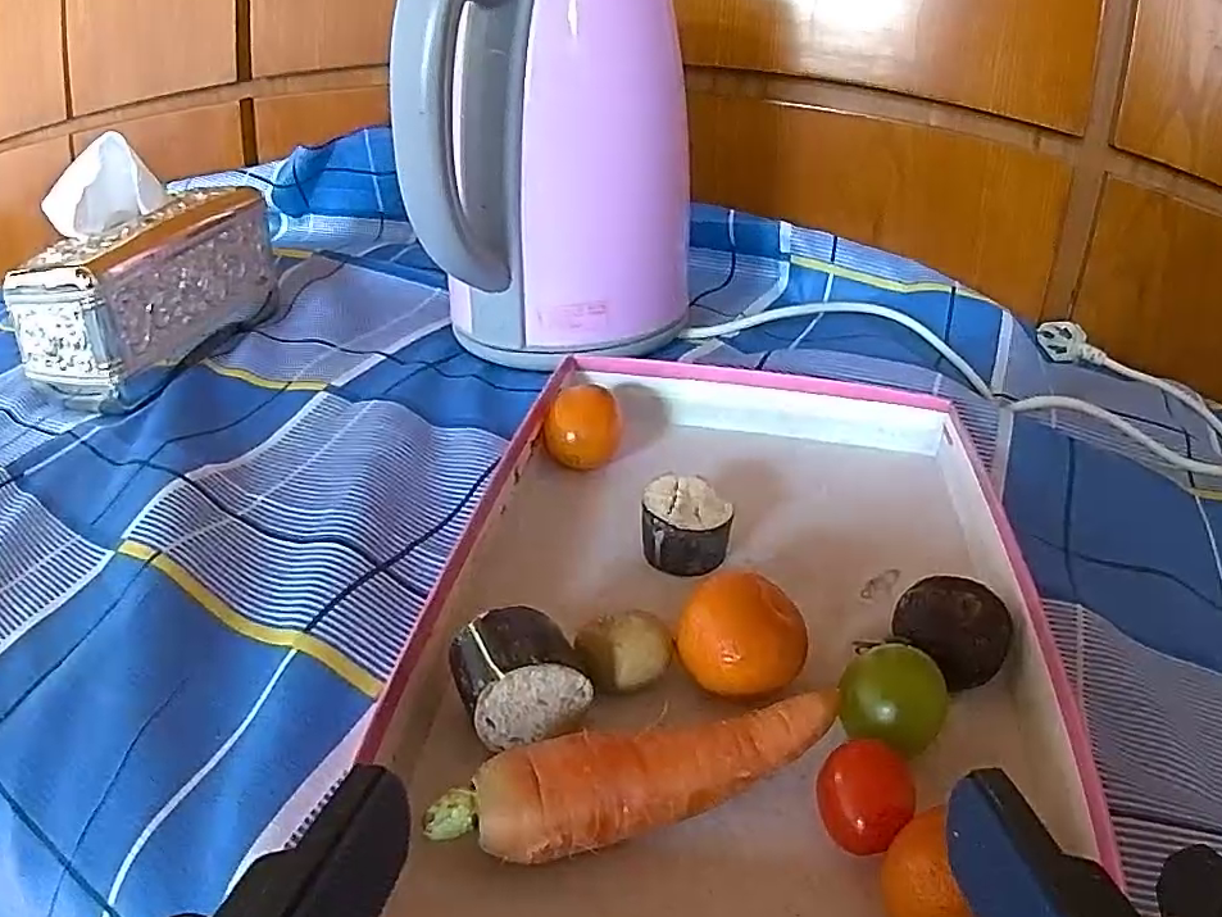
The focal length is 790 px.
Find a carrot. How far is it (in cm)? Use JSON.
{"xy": [571, 794], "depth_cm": 17.8}
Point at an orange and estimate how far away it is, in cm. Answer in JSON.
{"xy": [743, 638], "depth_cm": 22.3}
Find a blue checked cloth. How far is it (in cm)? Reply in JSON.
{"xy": [87, 649], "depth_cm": 23.0}
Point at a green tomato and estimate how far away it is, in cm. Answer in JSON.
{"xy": [891, 690], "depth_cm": 21.0}
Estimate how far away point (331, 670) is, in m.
0.229
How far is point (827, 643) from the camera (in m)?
0.263
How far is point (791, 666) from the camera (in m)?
0.227
